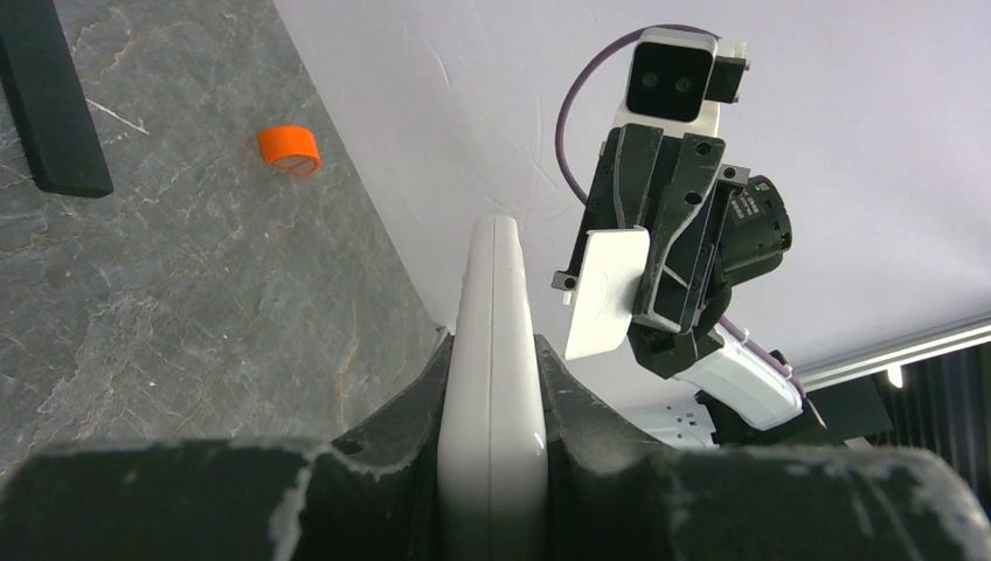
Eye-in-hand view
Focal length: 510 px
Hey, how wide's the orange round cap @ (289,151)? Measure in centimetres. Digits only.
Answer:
5.5
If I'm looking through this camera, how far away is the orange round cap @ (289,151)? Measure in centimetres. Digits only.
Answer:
50.2
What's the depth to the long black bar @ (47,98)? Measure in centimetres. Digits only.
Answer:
28.8
